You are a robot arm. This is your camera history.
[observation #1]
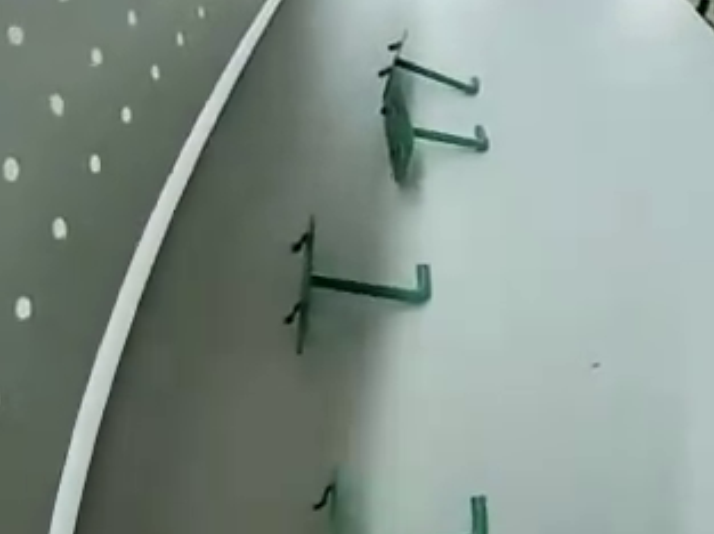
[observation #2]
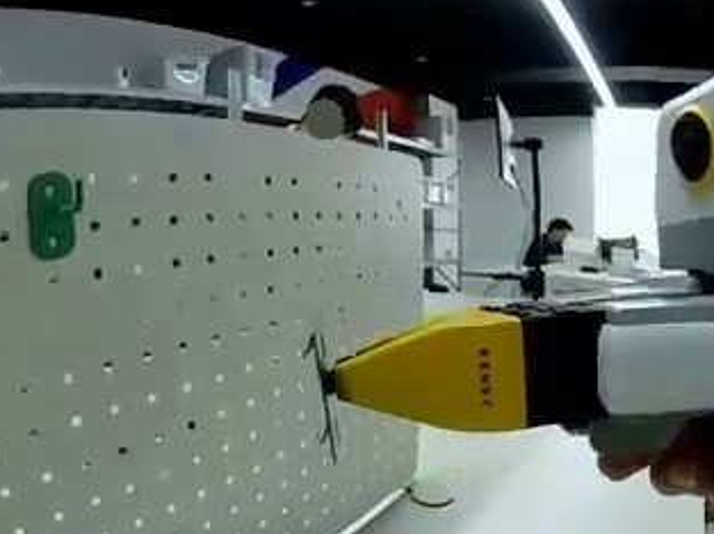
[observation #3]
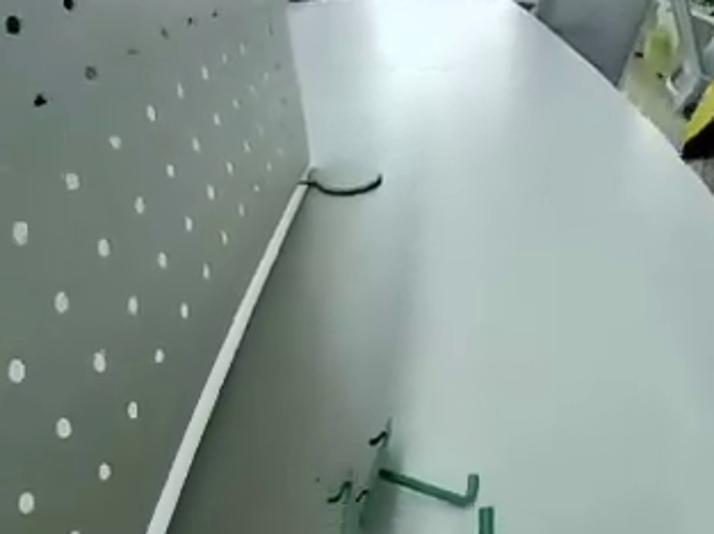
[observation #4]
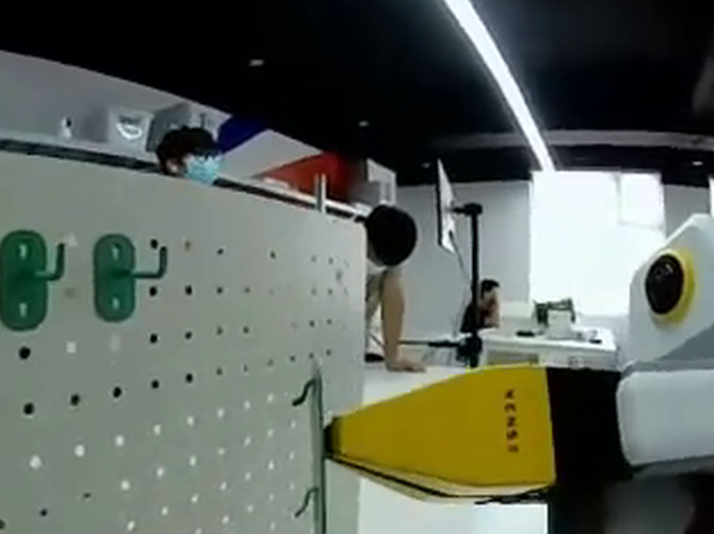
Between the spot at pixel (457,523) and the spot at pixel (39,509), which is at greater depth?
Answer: spot at pixel (457,523)
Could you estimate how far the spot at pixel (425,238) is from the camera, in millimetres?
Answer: 5732
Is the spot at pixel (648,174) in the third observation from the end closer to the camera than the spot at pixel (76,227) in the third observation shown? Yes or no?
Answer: No.
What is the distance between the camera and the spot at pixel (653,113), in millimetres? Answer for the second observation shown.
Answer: 4498
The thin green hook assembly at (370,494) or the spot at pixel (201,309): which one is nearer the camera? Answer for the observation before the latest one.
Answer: thin green hook assembly at (370,494)
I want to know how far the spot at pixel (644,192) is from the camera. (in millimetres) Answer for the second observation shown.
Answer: 4583
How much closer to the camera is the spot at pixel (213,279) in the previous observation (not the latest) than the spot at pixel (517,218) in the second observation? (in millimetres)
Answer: 4928
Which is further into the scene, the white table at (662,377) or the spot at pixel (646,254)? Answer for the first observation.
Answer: spot at pixel (646,254)
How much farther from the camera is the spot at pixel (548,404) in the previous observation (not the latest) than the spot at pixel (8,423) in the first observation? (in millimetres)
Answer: 101
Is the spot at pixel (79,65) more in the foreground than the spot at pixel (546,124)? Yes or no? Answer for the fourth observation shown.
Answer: Yes.
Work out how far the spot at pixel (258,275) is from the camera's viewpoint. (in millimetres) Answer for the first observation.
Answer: 165
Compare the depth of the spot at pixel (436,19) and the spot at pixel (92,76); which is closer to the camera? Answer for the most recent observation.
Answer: spot at pixel (92,76)
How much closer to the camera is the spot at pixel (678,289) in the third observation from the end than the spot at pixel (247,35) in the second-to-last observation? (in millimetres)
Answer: 114
